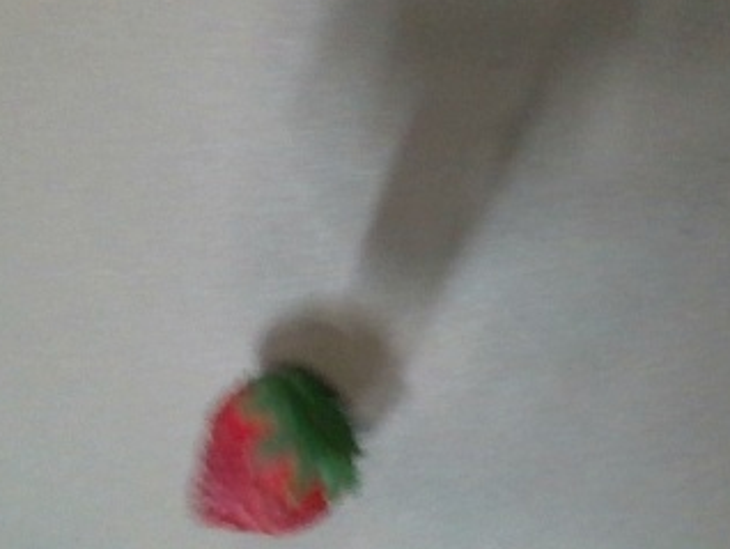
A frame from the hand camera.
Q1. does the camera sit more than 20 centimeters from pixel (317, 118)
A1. No.

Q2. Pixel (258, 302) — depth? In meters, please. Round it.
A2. 0.19

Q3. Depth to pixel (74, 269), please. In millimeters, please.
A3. 201

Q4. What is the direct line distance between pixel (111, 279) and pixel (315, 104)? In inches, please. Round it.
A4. 3

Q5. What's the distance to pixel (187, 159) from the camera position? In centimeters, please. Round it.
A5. 17

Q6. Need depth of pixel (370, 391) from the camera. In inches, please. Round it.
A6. 7

